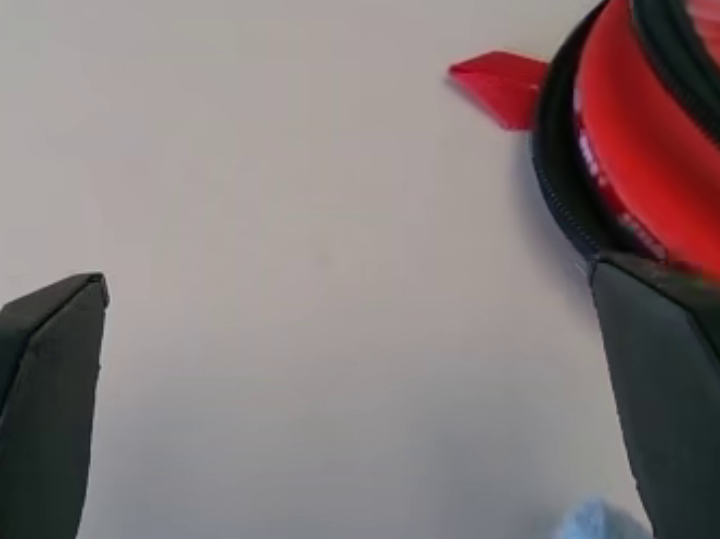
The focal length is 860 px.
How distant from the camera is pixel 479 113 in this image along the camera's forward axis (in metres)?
0.251

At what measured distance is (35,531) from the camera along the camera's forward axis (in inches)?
3.49

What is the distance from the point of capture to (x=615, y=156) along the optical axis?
0.189 metres

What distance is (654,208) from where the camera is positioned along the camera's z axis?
0.182m

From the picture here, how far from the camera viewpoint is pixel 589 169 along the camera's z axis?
0.195m

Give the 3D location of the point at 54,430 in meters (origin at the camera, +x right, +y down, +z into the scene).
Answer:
(-0.036, 0.019, 0.098)

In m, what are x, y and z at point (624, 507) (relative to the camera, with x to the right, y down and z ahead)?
(0.056, 0.051, 0.186)

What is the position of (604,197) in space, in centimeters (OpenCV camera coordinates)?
(5.3, -1.6, 19.0)

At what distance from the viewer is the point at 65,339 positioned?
104 millimetres

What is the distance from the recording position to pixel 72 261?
222 mm

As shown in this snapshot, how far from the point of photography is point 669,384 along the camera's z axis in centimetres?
10.1

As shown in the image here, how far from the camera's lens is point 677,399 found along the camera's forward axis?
0.099 meters
